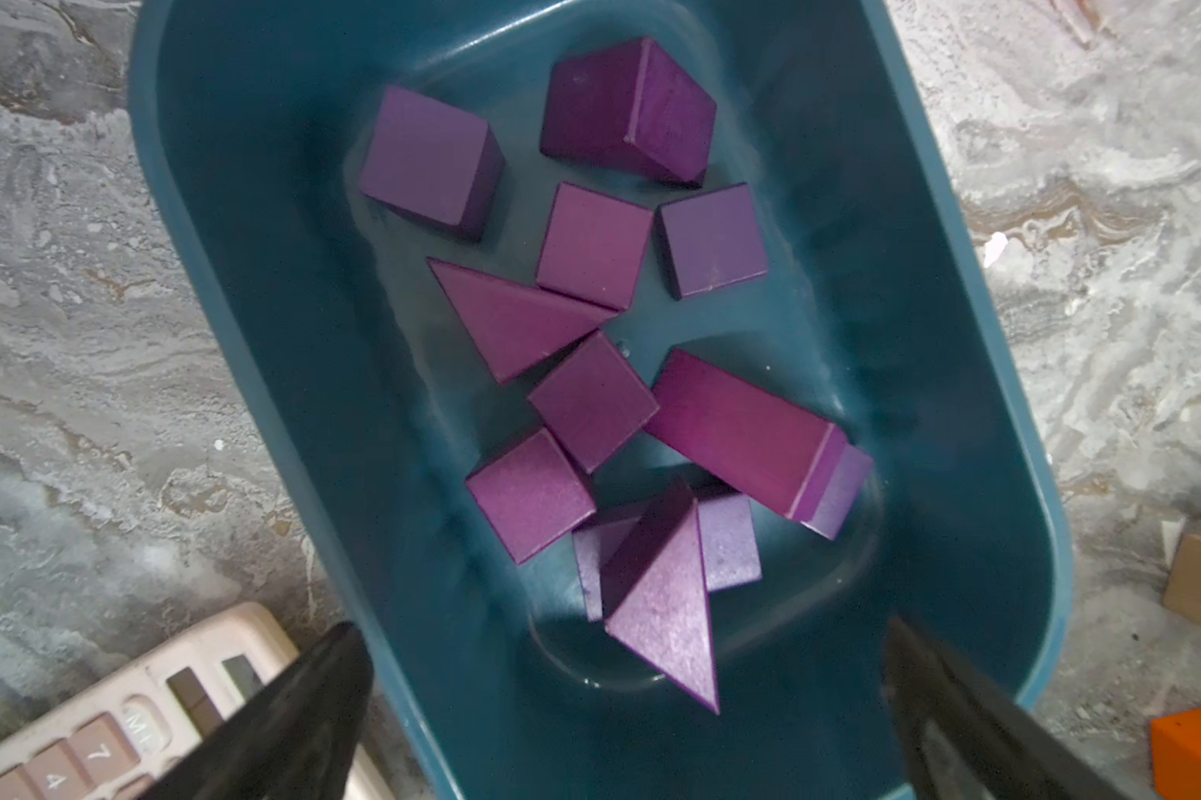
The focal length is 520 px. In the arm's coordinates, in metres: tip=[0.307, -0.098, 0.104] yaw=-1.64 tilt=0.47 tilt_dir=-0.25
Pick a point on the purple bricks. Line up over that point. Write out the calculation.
Purple bricks: at (429, 172)
Going straight down, the gripper lands at: (605, 504)
Offset right in the picture ~ -0.050 m
Offset up in the picture ~ 0.095 m
Picture right, in the arm's axes = (cos(yaw), sin(yaw)) = (cos(-1.64), sin(-1.64)) = (-0.069, -0.998)
Picture up, in the arm's axes = (-sin(yaw), cos(yaw)) = (0.998, -0.069)
Move = offset right * picture right + offset up * picture up = -0.050 * (-0.069, -0.998) + 0.095 * (0.998, -0.069) = (0.098, 0.043) m
New position = tip + move = (0.307, -0.098) + (0.098, 0.043) = (0.405, -0.055) m
Length of the move = sqrt(0.098**2 + 0.043**2) = 0.107 m
Already lined up (within 0.02 m)? 0.107 >= 0.02, so no
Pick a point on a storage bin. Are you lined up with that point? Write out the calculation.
Storage bin: at (258, 192)
Going straight down, the gripper lands at: (605, 504)
Offset right in the picture ~ -0.090 m
Offset up in the picture ~ 0.087 m
Picture right, in the arm's axes = (cos(yaw), sin(yaw)) = (cos(-1.64), sin(-1.64)) = (-0.069, -0.998)
Picture up, in the arm's axes = (-sin(yaw), cos(yaw)) = (0.998, -0.069)
Move = offset right * picture right + offset up * picture up = -0.090 * (-0.069, -0.998) + 0.087 * (0.998, -0.069) = (0.093, 0.084) m
New position = tip + move = (0.307, -0.098) + (0.093, 0.084) = (0.400, -0.014) m
Length of the move = sqrt(0.093**2 + 0.084**2) = 0.125 m
Lined up (within 0.02 m)? 0.125 >= 0.02, so no
